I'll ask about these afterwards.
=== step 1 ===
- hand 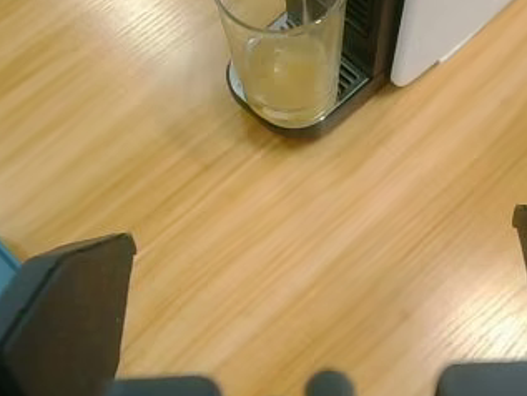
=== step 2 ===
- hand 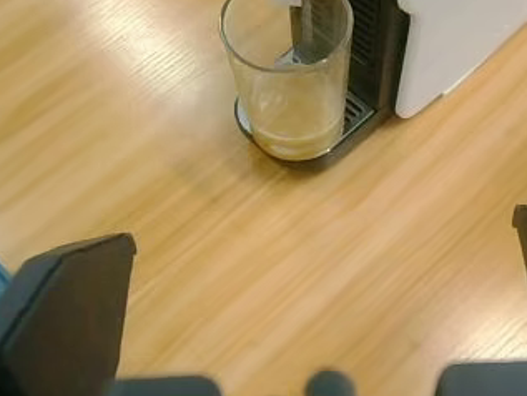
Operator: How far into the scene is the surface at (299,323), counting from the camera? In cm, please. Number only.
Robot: 30.5
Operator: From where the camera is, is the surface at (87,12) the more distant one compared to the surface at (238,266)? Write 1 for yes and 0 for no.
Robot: 1
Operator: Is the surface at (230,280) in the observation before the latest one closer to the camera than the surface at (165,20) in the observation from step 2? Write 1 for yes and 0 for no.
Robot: 1
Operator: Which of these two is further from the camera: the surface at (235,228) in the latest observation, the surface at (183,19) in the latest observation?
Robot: surface at (183,19) in the latest observation
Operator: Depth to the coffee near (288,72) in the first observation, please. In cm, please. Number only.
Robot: 29.6
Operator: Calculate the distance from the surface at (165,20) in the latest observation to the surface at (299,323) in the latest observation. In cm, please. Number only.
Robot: 28.5
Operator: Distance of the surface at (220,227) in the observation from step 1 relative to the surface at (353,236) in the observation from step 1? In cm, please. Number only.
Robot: 8.9
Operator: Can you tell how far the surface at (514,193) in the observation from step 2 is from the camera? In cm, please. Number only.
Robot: 33.2
